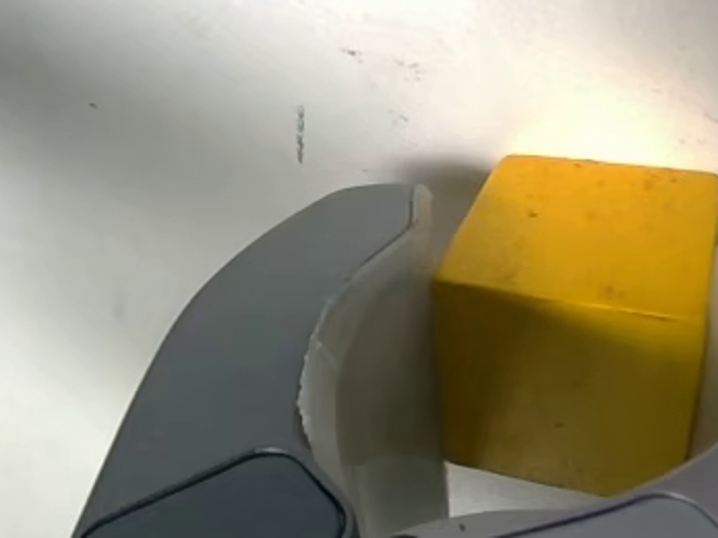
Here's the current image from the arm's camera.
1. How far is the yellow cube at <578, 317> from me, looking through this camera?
109 millimeters
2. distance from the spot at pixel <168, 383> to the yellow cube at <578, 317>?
55 millimeters
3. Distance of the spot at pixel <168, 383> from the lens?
86 millimeters
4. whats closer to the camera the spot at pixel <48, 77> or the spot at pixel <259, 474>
the spot at pixel <259, 474>
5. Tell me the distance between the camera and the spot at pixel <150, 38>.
165 millimeters
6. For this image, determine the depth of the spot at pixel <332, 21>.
145 millimeters
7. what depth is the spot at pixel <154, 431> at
81 millimeters
